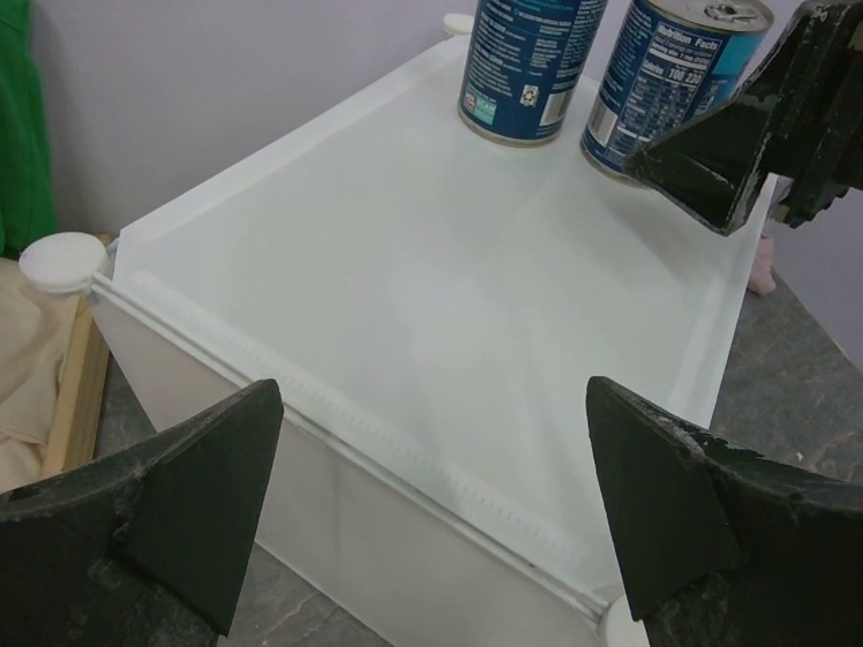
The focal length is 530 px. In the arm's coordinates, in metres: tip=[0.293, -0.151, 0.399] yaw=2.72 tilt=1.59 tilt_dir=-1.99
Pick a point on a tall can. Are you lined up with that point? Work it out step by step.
Tall can: at (529, 43)
Spot straight below the gripper: (399, 507)
Gap right in the picture: about 0.062 m
Gap up in the picture: about 0.268 m
Picture right, in the arm's axes = (cos(yaw), sin(yaw)) = (cos(2.72), sin(2.72)) = (-0.912, 0.409)
Picture up, in the arm's axes = (-sin(yaw), cos(yaw)) = (-0.409, -0.912)
Move = gap right * picture right + gap up * picture up = 0.062 * (-0.912, 0.409) + 0.268 * (-0.409, -0.912) = (-0.166, -0.219) m
New position = tip + move = (0.293, -0.151) + (-0.166, -0.219) = (0.127, -0.370) m
Distance to move = sqrt((-0.166)^2 + (-0.219)^2) = 0.275 m
Lined up (within 0.02 m)? 0.275 >= 0.02, so no
